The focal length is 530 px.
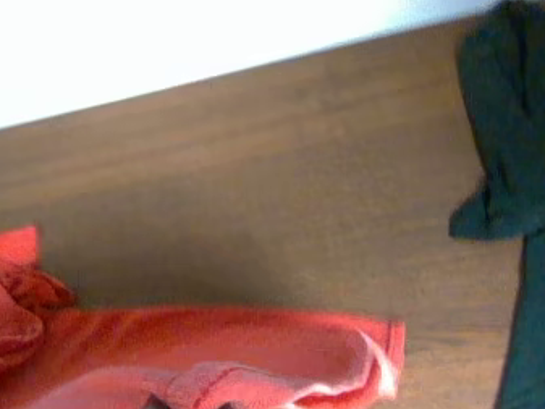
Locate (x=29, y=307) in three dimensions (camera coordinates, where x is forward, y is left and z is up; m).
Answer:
(0.593, 0.292, -0.125)

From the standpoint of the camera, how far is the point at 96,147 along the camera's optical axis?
0.711m

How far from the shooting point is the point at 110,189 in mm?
679

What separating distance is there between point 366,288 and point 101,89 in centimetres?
45.2

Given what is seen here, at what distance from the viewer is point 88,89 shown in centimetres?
72.5

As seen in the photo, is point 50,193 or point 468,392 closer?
point 468,392

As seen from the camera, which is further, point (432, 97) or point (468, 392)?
point (432, 97)

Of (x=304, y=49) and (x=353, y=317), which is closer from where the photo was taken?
(x=353, y=317)

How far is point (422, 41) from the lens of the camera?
0.745 metres

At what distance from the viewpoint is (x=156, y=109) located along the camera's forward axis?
0.733 m

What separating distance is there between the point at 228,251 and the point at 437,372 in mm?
254

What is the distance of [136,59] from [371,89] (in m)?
0.313

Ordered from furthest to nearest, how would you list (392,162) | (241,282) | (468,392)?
(392,162), (241,282), (468,392)

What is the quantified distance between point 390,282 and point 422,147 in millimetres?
177

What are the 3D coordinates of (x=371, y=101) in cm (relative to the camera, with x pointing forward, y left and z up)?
(70.8, -12.3, 13.2)

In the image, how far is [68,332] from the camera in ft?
1.829

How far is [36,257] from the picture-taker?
640 mm

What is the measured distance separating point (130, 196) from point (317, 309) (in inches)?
11.02

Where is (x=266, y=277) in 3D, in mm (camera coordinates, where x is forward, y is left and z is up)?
(608, 9, -84)

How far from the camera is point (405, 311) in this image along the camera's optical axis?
0.579 m

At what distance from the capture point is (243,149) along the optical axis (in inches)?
27.14

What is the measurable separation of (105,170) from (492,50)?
1.693 feet

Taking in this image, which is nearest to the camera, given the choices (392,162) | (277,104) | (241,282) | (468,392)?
(468,392)
